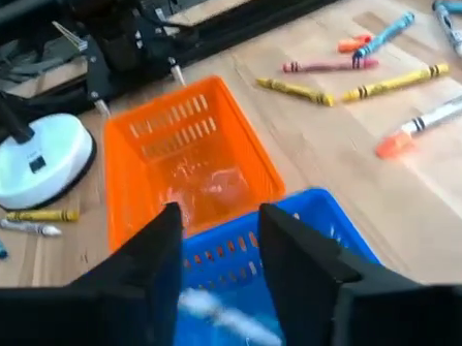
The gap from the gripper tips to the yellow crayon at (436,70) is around 28.9 centimeters.
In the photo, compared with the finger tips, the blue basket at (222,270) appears lower.
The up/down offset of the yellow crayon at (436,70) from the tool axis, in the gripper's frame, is 2.7 centimeters up.
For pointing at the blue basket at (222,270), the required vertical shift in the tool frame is down.
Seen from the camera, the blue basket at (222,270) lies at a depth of 20.9 centimeters.
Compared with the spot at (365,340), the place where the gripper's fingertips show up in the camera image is higher.
